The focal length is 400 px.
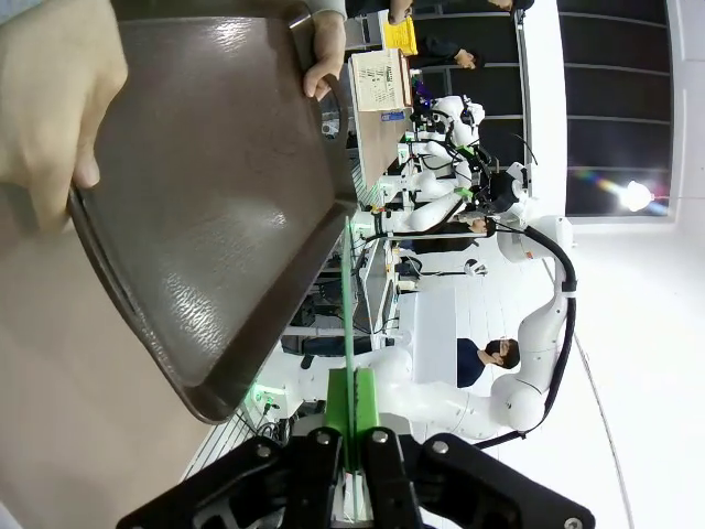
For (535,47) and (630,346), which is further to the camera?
(535,47)

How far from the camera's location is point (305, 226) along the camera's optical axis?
488 mm

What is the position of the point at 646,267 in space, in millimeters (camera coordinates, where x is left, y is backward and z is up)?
(-3595, -3943, 30)

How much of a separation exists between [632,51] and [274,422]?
19.561 feet

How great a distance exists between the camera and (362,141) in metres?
1.678

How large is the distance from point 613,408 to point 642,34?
15.836ft

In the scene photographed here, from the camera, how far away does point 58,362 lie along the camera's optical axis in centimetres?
31.6

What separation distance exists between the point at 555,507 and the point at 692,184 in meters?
6.217

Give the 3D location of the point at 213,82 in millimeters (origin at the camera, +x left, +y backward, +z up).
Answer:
(133, -335, 179)

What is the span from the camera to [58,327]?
12.61 inches

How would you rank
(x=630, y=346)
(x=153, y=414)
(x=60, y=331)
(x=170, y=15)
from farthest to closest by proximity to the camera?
(x=630, y=346) → (x=153, y=414) → (x=60, y=331) → (x=170, y=15)

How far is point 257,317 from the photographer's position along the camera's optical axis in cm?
36.8

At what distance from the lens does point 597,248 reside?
450.2cm

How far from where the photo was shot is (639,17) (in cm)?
356.5

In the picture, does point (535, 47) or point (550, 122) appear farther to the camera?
point (550, 122)

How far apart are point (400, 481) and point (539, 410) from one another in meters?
0.902

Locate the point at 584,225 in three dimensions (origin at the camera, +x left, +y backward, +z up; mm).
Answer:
(-3302, -4988, 632)

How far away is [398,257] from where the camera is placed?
3030 millimetres

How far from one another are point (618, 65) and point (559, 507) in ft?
19.712

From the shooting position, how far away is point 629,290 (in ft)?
12.222

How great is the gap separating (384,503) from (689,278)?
5360mm

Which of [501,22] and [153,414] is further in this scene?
[501,22]

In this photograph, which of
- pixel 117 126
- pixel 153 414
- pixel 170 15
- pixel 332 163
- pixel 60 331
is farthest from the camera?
pixel 332 163
